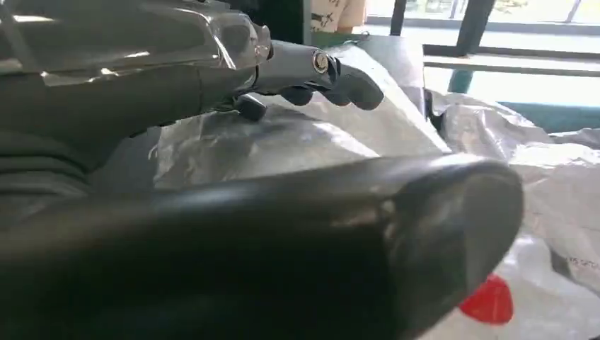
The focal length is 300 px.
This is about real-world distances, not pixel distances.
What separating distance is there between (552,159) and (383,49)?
0.40 metres

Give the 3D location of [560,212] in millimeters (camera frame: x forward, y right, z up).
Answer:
(243, 208, -33)

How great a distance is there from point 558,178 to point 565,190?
13 millimetres

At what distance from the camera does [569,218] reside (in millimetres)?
238

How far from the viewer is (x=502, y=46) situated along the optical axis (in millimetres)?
2335

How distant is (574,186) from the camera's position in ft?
0.84

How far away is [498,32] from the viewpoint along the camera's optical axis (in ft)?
8.06

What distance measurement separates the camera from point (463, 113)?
0.35 meters

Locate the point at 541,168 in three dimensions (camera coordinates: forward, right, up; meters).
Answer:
(0.272, 0.215, 0.003)

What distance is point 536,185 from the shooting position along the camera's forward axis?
261mm

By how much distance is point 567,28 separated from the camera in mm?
2336

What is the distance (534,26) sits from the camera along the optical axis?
2397 mm

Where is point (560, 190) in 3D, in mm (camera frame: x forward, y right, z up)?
(256, 218, -16)

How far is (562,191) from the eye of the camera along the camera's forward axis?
0.835ft
